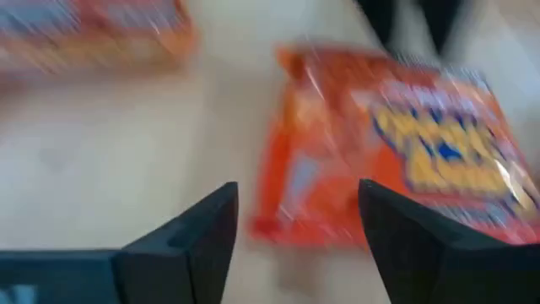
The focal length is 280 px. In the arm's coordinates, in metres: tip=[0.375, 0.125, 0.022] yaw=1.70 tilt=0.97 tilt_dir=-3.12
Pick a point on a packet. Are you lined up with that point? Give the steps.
Packet: pixel (396, 143)
Going straight down, the gripper lands at: (293, 202)
Offset right in the image ~ 0.048 m
Offset up in the image ~ 0.028 m
Image right, in the arm's axes = (cos(yaw), sin(yaw)) = (cos(1.70), sin(1.70)) = (-0.129, 0.992)
Image up, in the arm's axes = (-sin(yaw), cos(yaw)) = (-0.992, -0.129)
Move = offset right * image right + offset up * image up = 0.048 * (-0.129, 0.992) + 0.028 * (-0.992, -0.129) = (-0.034, 0.044) m
Target = tip + move = (0.375, 0.125) + (-0.034, 0.044) = (0.341, 0.169) m
Distance to move = sqrt((-0.034)**2 + 0.044**2) = 0.056 m
Lined up (within 0.02 m)? 0.056 >= 0.02, so no
